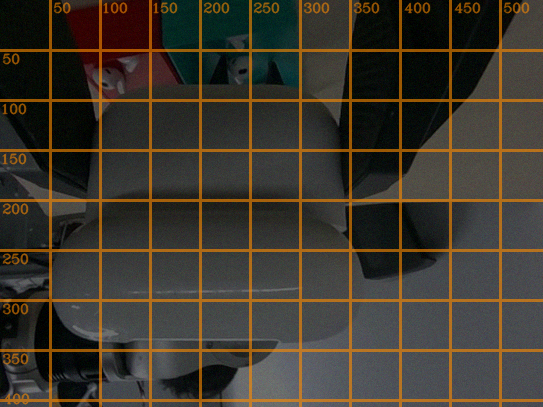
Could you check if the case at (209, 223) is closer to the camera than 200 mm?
yes
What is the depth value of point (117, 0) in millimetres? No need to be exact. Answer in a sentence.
Point (117, 0) sits 274 mm from the camera.
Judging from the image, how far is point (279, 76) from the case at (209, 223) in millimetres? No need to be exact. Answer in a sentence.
The distance from point (279, 76) to the case at (209, 223) is 283 mm.
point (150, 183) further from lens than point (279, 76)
no
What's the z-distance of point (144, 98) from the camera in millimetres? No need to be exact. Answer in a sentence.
The distance from the camera to point (144, 98) is 87 mm.
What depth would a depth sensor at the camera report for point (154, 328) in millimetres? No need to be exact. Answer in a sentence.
Seen from the camera, point (154, 328) lies at a depth of 77 mm.
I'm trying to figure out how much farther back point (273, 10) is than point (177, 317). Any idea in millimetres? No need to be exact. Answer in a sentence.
Relative to point (177, 317), point (273, 10) is further back by 180 mm.
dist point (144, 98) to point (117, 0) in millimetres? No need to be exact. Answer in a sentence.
The segment joining point (144, 98) and point (117, 0) has a length of 226 mm.
